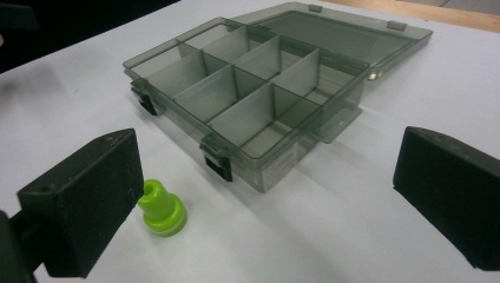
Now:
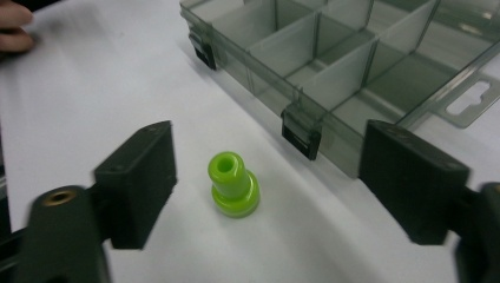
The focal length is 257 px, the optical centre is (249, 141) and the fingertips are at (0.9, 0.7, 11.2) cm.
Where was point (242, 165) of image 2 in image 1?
[161, 188]
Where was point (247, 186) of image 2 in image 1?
[171, 207]
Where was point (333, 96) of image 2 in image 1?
[246, 128]
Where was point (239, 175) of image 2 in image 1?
[159, 196]
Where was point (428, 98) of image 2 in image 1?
[302, 123]
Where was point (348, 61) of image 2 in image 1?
[250, 101]
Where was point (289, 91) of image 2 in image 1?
[202, 127]
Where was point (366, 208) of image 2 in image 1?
[272, 215]
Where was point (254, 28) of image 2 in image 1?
[187, 79]
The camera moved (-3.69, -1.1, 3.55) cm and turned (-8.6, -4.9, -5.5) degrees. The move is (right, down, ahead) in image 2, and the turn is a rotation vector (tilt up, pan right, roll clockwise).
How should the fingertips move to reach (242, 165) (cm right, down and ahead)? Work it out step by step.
In image 1: (161, 188)
Lens distortion: small
With the camera's turn undone = (161, 188) rotated by (8.6, 4.9, 5.5) degrees = (184, 141)
Shift in x = 184 - 242 = -58 px
Pixels from centre = 184 - 249 = -65 px
Depth = (focal length × move right - pixels from centre × move ahead) / shift = (257 × (-3.69) - (-65) × 3.55) / (-58) = (-948.33 - (-230.75)) / (-58) = -717.58 / (-58) = 12.4 cm
Right of the camera = (x - centre x) × depth / focal length = (242 - 249) × 12.4 / 257 = -0.3 cm
Down from the camera = (y - centre y) × depth / focal length = (165 - 141) × 12.4 / 257 = 1.2 cm
Offset = (right, down, depth) - fingertips = (-0.3, 1.2, 12.4) - (0.9, 0.7, 11.2) = (-1.2, 0.5, 1.2) cm
Would the fingertips close on that exact spot? maybe
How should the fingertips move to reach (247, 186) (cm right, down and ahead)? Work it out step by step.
In image 1: (171, 207)
Lens distortion: small
With the camera's turn undone = (171, 207) rotated by (8.6, 4.9, 5.5) degrees = (192, 160)
Shift in x = 192 - 247 = -55 px
Pixels from centre = 192 - 249 = -57 px
Depth = (focal length × move right - pixels from centre × move ahead) / shift = (257 × (-3.69) - (-57) × 3.55) / (-55) = (-948.33 - (-202.35)) / (-55) = -745.98 / (-55) = 13.6 cm
Right of the camera = (x - centre x) × depth / focal length = (247 - 249) × 13.6 / 257 = -0.1 cm
Down from the camera = (y - centre y) × depth / focal length = (186 - 141) × 13.6 / 257 = 2.4 cm
Offset = (right, down, depth) - fingertips = (-0.1, 2.4, 13.6) - (0.9, 0.7, 11.2) = (-1.0, 1.7, 2.4) cm
Would the fingertips close on that exact spot? no
